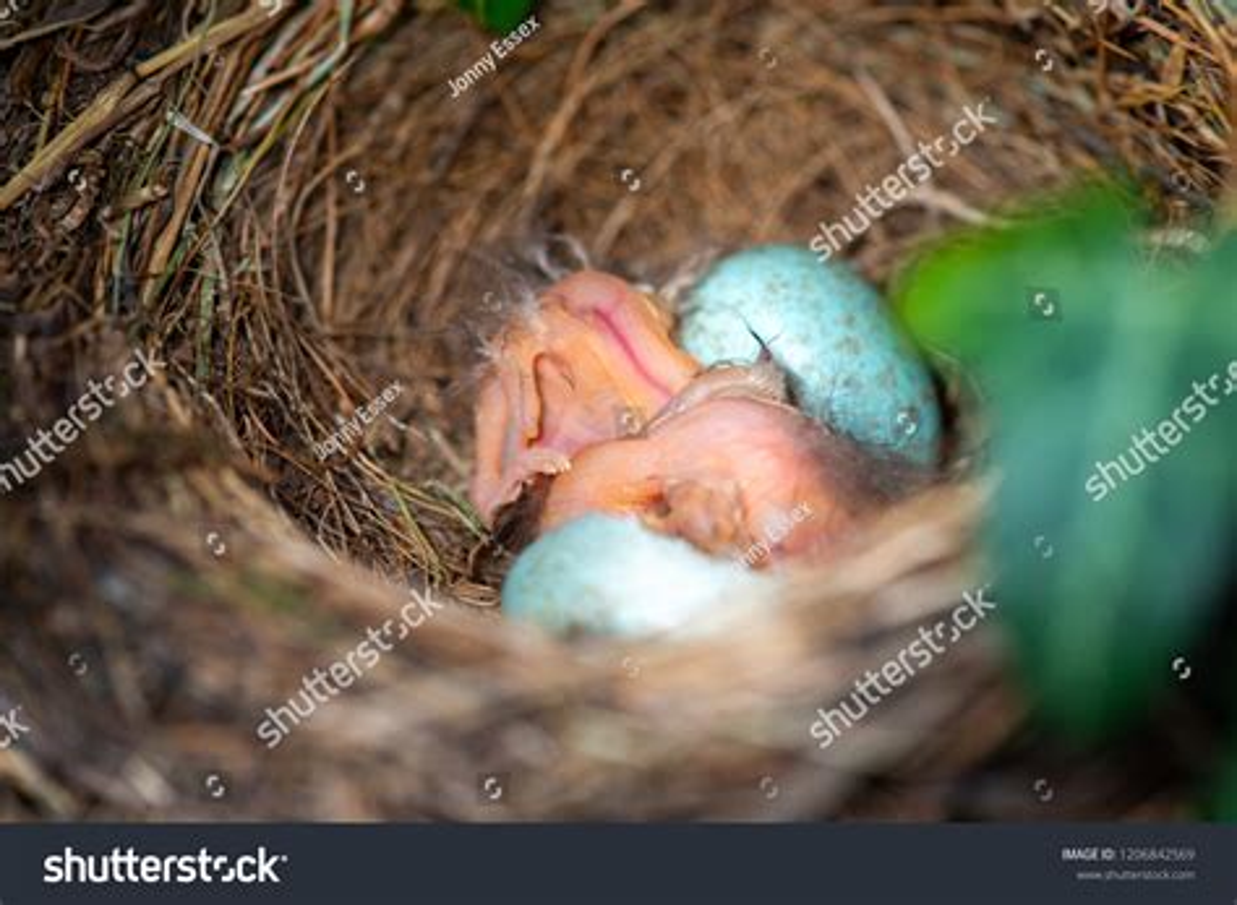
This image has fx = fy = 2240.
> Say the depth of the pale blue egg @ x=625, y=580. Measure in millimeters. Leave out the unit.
224
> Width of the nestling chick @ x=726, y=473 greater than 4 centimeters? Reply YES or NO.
NO
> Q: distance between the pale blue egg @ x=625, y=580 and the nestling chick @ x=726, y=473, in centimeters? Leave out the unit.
2.2
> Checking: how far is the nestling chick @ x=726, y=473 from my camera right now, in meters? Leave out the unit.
0.240
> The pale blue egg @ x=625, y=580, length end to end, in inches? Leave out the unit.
1.0
